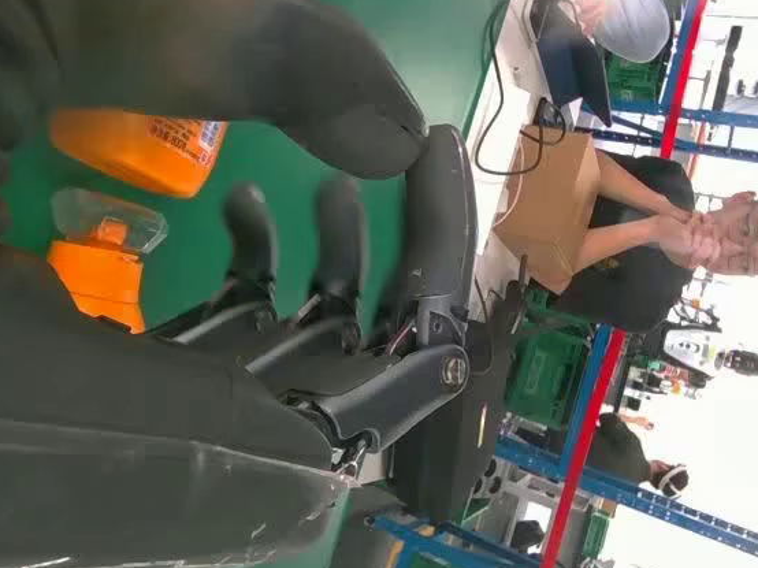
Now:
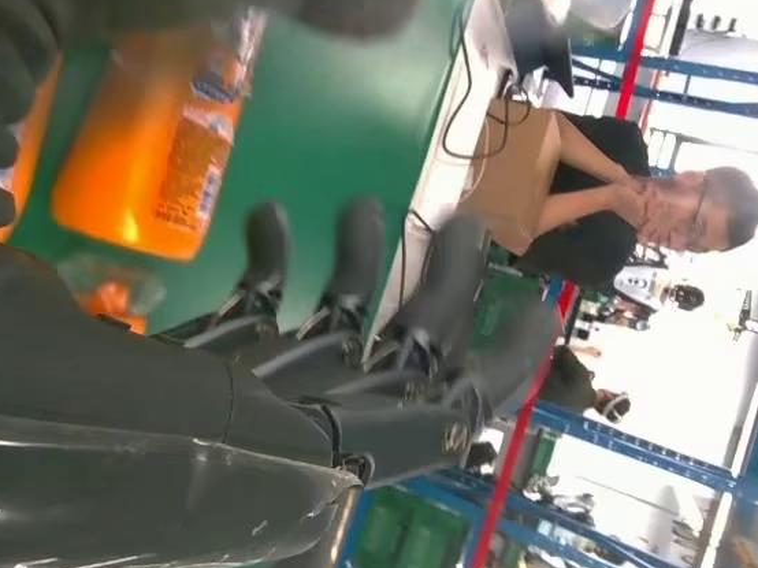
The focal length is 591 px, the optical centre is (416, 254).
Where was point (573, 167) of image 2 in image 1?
[613, 200]
